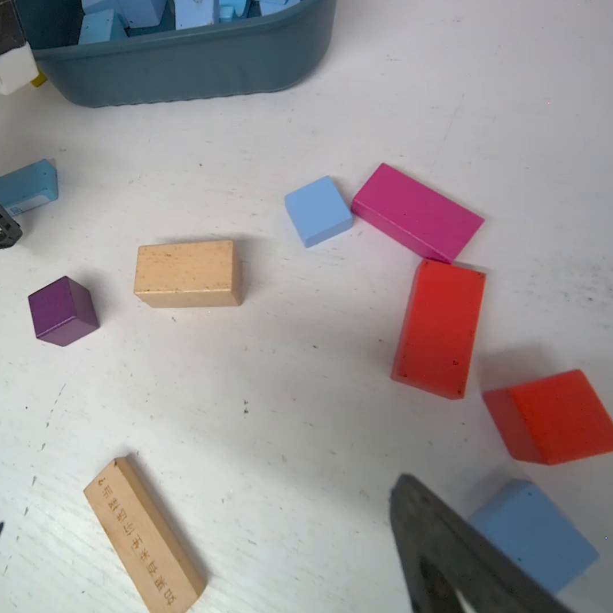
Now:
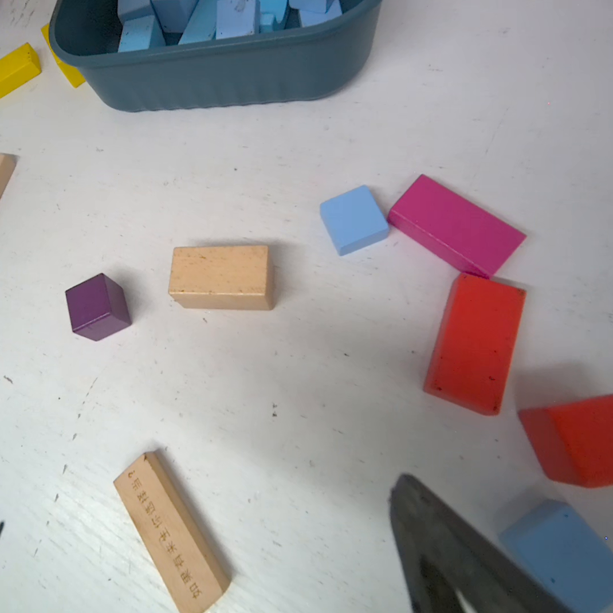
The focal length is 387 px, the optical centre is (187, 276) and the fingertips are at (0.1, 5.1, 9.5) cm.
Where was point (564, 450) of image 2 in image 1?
[526, 429]
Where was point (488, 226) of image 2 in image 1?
[449, 211]
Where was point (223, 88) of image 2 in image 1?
[185, 81]
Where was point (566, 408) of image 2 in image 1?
[527, 387]
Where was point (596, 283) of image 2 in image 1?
[552, 264]
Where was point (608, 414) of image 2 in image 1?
[566, 391]
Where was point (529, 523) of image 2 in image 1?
[496, 504]
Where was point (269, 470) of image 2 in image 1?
[242, 467]
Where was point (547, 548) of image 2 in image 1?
[514, 527]
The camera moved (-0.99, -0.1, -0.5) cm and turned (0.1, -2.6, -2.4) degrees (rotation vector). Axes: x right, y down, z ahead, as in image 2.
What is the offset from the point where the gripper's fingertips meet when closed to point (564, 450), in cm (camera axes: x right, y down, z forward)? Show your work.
Same point in image 1: (526, 429)
Lens distortion: small, but non-square pixels can throw off triangulation
Depth by eye: about 16.2 cm
Right of the camera: about 15.8 cm
Down from the camera: about 6.8 cm
From the fingertips = (right, down, depth) - fingertips = (15.8, 6.8, 16.2) - (0.1, 5.1, 9.5) = (15.7, 1.7, 6.7) cm
Between the fingers? no
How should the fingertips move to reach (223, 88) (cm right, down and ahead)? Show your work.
Same point in image 1: (185, 81)
Lens distortion: small, but non-square pixels can throw off triangulation
Depth by eye: about 28.4 cm
Right of the camera: about 2.6 cm
Down from the camera: about -12.9 cm
From the fingertips = (right, down, depth) - fingertips = (2.6, -12.9, 28.4) - (0.1, 5.1, 9.5) = (2.5, -18.0, 18.9) cm
Between the fingers? no
